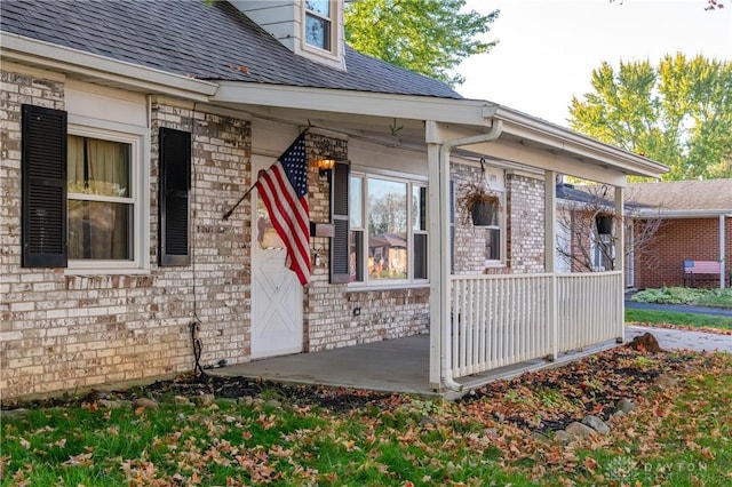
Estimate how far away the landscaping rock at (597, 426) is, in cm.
605.3
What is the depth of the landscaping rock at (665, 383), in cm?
803.1
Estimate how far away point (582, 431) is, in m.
5.832
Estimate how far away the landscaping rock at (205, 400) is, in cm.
596.5
